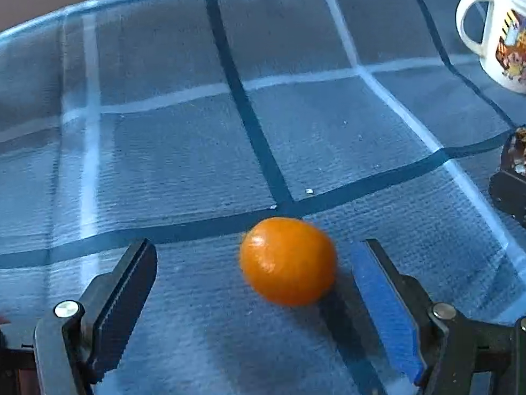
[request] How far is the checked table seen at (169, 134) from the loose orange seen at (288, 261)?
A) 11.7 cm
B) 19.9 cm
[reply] A
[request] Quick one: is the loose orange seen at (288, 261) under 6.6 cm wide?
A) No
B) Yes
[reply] B
